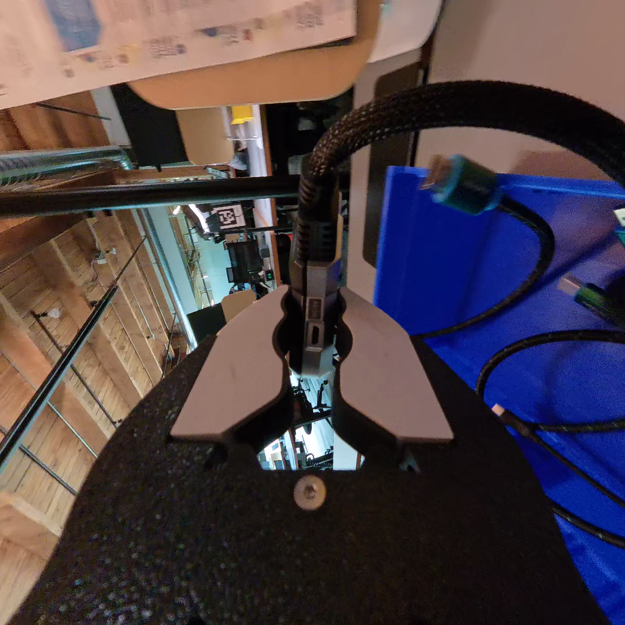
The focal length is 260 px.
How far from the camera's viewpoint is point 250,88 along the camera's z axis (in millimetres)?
234

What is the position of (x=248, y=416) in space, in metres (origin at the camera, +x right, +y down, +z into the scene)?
(-0.016, 0.026, 0.066)

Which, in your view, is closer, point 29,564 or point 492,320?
point 492,320

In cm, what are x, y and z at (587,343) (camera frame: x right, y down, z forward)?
(19.2, 2.2, 18.3)

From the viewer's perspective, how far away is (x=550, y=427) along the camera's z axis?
21.0cm

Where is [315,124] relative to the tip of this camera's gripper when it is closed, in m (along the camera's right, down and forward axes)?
(0.024, -1.292, 1.677)

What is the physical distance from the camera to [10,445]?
2.177 meters

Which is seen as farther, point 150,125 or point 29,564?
point 29,564

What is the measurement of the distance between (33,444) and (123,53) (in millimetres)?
4266

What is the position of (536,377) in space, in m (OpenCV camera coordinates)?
(0.190, 0.055, 0.222)

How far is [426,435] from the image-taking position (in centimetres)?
6.2

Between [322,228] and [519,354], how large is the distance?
24.1 cm

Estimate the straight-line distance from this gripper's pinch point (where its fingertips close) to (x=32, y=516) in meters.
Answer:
3.864

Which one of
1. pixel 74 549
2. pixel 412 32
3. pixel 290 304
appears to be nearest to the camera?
pixel 74 549

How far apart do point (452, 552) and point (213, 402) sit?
58mm

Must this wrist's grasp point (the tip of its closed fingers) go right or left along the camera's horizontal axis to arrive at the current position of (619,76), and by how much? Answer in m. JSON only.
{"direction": "right", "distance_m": 0.174}

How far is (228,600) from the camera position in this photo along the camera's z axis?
3.8 centimetres

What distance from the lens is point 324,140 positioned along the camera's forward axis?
0.072 m

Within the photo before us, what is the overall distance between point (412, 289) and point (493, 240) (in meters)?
0.080

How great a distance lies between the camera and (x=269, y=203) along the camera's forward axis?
144.8 centimetres

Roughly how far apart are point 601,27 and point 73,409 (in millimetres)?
4777

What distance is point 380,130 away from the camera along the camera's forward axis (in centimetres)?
6.5

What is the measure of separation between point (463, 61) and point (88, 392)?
5358 mm

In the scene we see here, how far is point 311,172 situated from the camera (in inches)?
3.02

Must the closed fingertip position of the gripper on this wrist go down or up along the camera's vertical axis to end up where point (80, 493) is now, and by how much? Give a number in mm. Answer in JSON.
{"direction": "down", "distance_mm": 47}

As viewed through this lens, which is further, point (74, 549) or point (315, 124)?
point (315, 124)

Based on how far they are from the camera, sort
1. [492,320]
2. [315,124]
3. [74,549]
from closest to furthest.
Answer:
[74,549]
[492,320]
[315,124]
